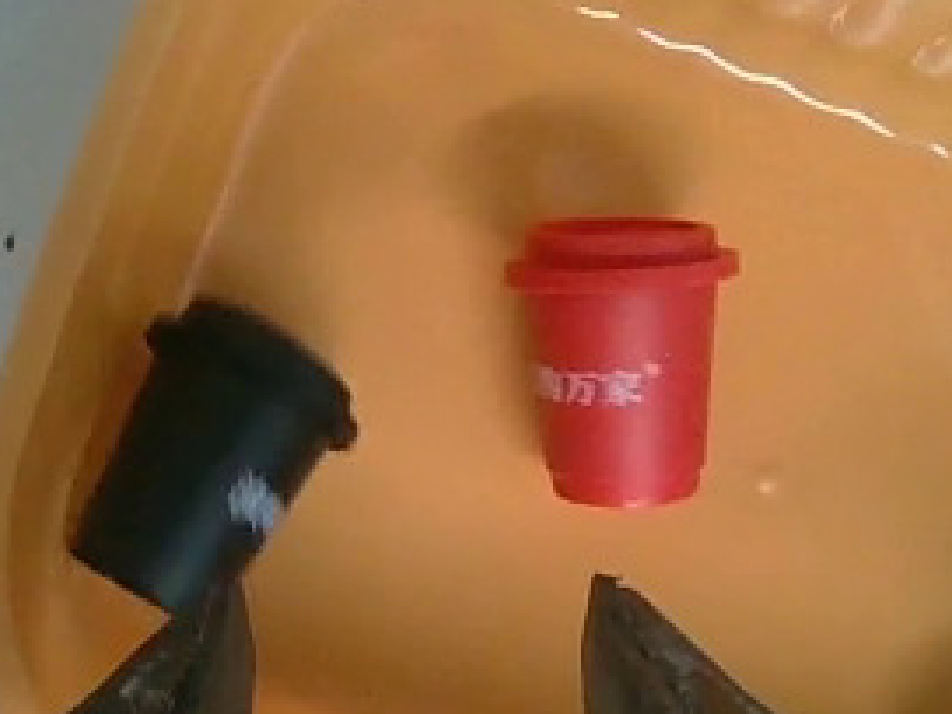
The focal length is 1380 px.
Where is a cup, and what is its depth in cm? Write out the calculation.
Location: (621, 288)
Edges: (621, 218), (621, 505)
Size in the image = 505 - 218 = 287 px
Actual size ≈ 4.4 cm
Depth = focal length · actual size / size in the image = 1380 · 4.4 / 287 = 21.2 cm
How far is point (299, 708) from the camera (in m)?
0.231
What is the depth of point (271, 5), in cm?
22.1
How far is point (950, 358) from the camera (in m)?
0.242
